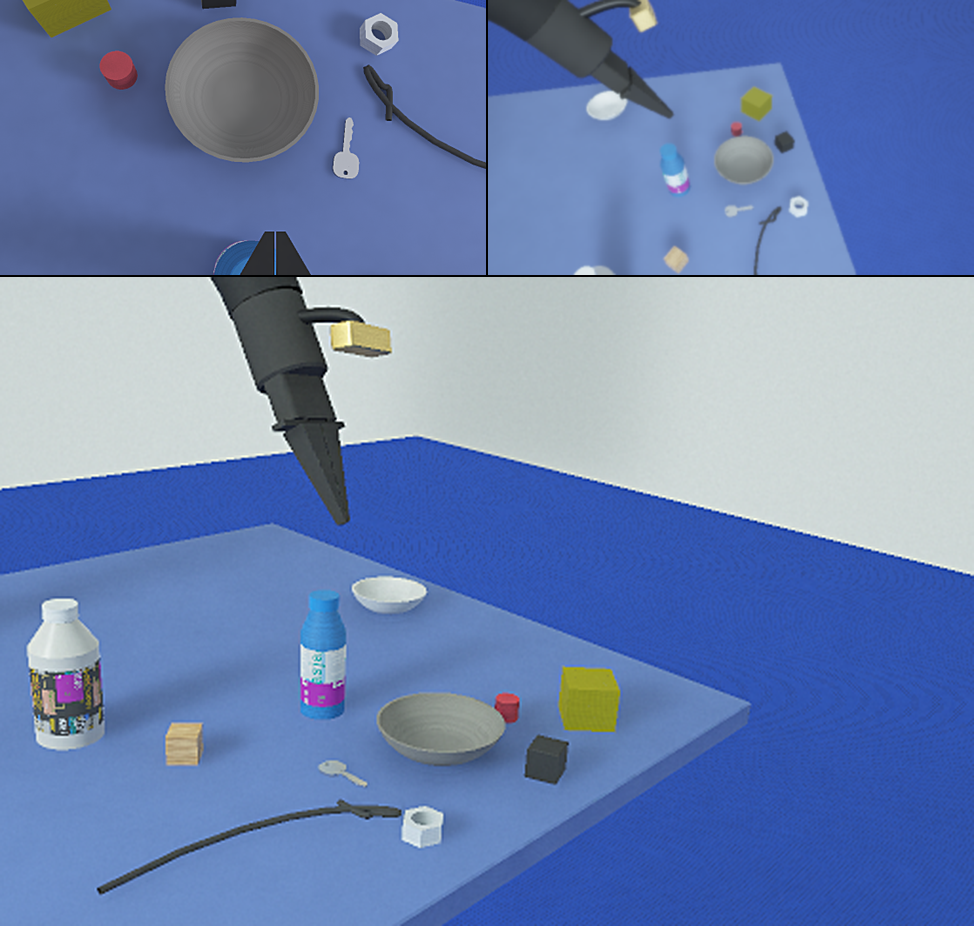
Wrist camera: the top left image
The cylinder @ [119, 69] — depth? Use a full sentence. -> From the lens, the cylinder @ [119, 69] is about 35.9 centimetres away.
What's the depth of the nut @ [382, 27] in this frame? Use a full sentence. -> The camera sees the nut @ [382, 27] at a depth of 40.2 centimetres.
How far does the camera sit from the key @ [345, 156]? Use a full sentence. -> Relative to the camera, the key @ [345, 156] sits at a depth of 37.4 centimetres.
